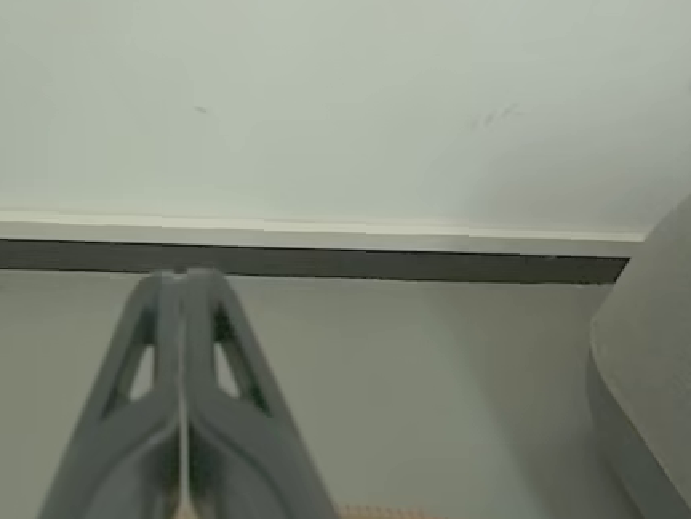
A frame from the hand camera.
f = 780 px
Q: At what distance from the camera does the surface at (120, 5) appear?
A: The camera is 621 millimeters from the surface at (120, 5).
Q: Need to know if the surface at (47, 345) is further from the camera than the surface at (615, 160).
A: No
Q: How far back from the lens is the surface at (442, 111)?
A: That's 790 millimeters.
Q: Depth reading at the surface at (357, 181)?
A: Roughly 819 millimeters from the viewpoint.
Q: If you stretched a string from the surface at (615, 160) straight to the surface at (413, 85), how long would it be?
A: Roughly 263 millimeters.
